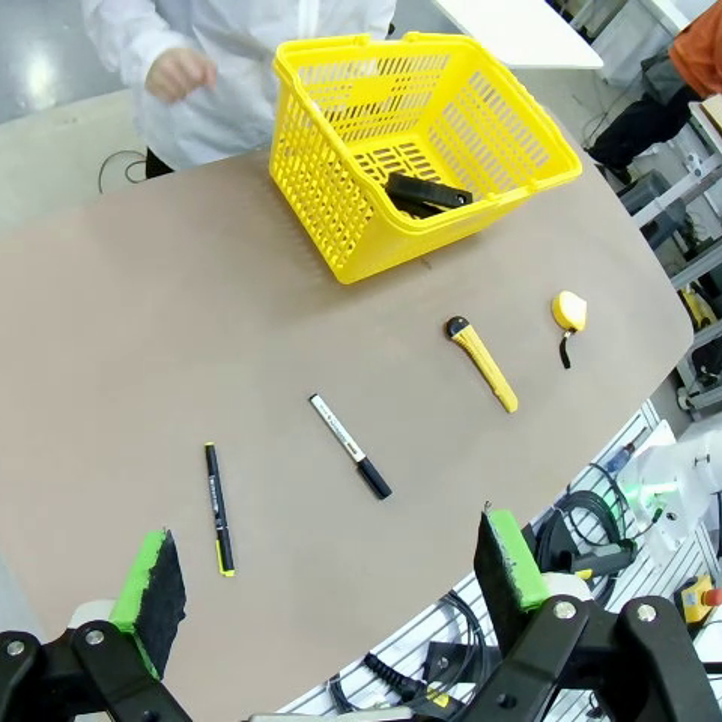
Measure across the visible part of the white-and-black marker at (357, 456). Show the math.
Actual size ≈ 13.4 cm
Opposite edges: (313, 396), (386, 496)
Size in pixels = √((386 − 313)² + (496 − 396)²) = 124 px
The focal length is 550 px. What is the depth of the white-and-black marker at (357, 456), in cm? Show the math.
Depth = focal length × actual size / size in pixels = 550 × 13.4 / 124 = 59.4 cm
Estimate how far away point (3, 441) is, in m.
0.49
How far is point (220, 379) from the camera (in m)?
0.57
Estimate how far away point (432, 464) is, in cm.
61.0
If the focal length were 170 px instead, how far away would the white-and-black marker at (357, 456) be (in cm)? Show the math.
Depth = focal length × actual size / size in pixels = 170 × 13.4 / 124 = 18.4 cm
